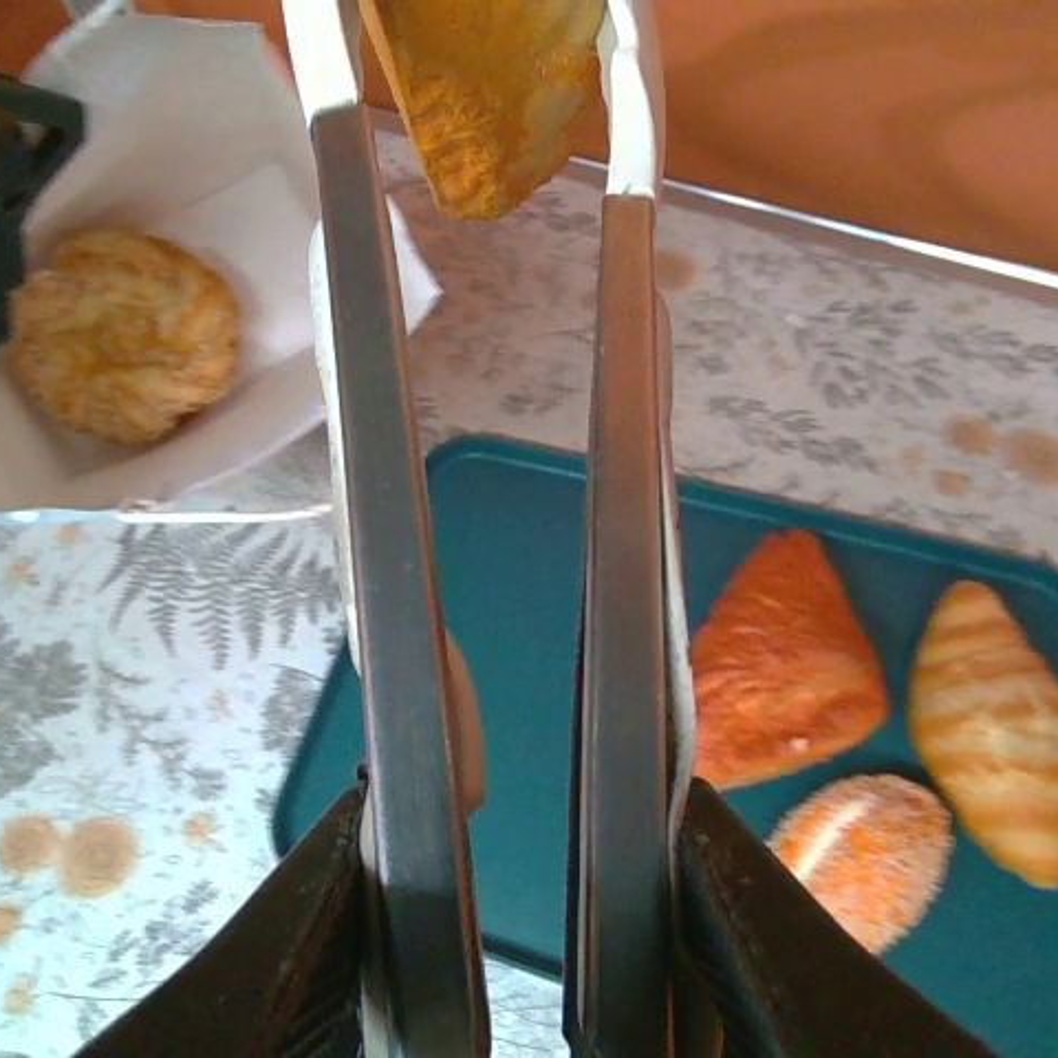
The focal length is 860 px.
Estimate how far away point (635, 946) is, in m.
0.077
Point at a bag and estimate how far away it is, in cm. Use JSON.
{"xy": [267, 133], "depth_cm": 37.9}
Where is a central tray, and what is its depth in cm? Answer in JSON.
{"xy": [510, 574], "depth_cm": 48.5}
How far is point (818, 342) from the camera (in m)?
0.550
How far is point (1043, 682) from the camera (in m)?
0.388
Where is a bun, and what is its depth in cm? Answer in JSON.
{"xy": [126, 336], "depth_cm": 41.3}
